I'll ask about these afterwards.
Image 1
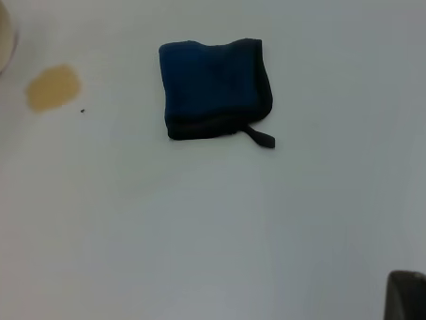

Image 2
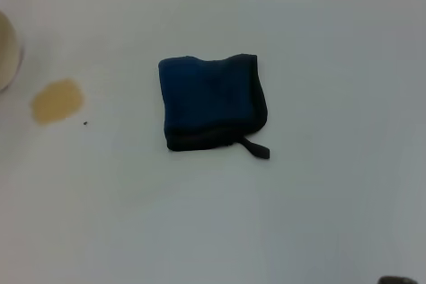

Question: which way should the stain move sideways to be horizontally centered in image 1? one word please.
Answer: right

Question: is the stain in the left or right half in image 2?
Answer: left

